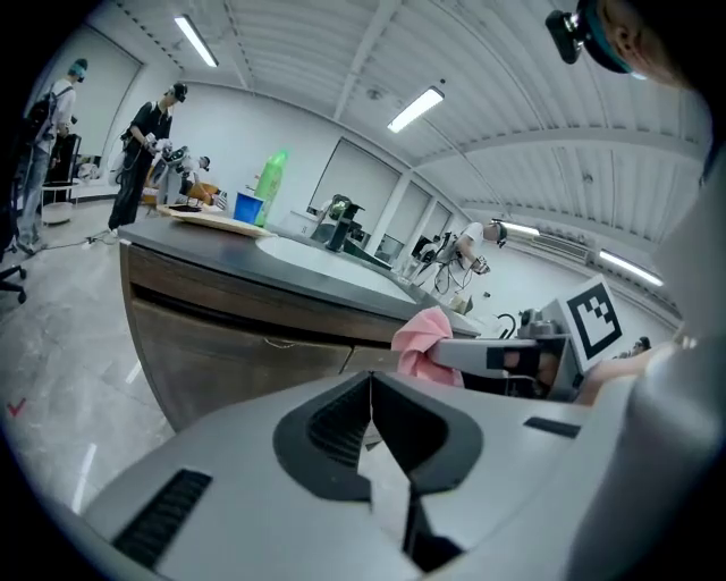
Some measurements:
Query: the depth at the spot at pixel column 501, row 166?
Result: Roughly 195.3 cm
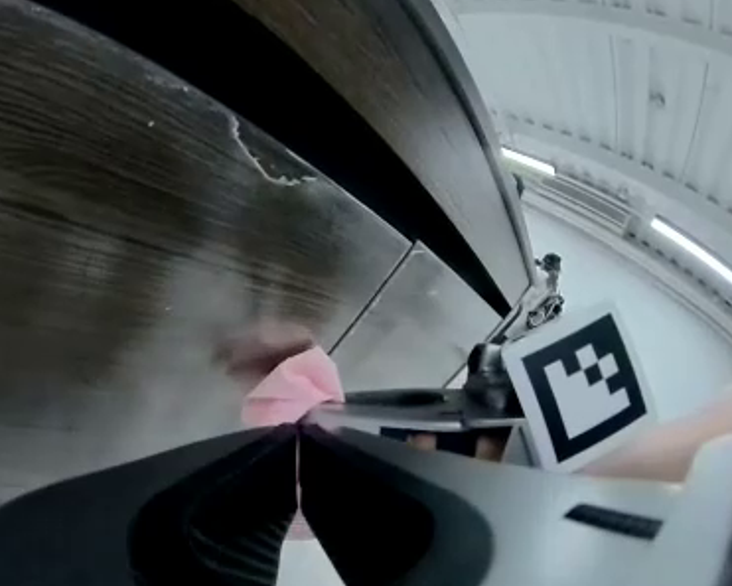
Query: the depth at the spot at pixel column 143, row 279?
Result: Roughly 9.8 cm
